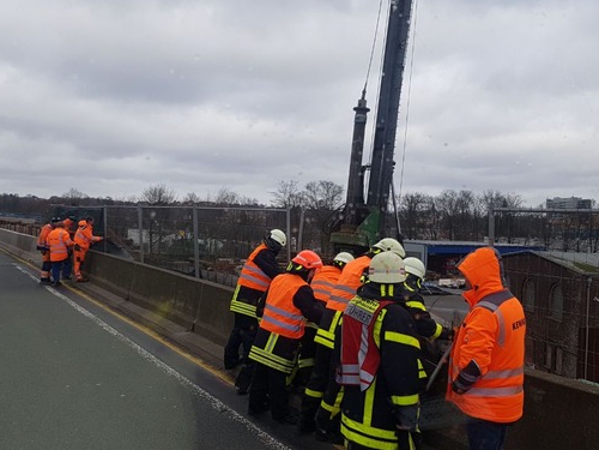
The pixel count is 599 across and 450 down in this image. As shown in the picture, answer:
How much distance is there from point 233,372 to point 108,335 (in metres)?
3.16

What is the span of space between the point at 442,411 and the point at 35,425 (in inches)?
152

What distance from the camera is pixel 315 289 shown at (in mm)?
6437

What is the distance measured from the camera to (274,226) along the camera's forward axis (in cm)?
1049

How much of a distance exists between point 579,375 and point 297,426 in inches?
118

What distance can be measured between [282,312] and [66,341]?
498cm

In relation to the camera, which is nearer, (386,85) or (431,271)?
(431,271)

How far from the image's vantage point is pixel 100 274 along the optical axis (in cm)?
1629

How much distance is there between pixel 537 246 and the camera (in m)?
6.14

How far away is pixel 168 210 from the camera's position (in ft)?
47.0

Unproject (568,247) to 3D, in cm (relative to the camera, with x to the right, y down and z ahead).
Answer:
(266, 23, 592)

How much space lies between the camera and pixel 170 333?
10.2 meters

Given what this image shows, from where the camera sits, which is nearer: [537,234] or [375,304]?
[375,304]

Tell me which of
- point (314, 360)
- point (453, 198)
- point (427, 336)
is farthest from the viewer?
point (453, 198)

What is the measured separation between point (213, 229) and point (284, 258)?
239cm

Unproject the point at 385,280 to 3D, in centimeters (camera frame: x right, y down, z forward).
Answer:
(56, 36, 392)

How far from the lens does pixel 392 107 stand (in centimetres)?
1053

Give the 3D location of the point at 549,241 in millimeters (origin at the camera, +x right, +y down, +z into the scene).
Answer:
(2529, 170, 6069)

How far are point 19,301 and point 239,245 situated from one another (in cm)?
558

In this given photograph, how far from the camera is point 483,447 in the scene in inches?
153

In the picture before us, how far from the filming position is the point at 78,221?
741 inches

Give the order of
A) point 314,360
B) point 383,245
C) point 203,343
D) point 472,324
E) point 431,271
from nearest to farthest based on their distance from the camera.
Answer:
point 472,324
point 383,245
point 314,360
point 431,271
point 203,343
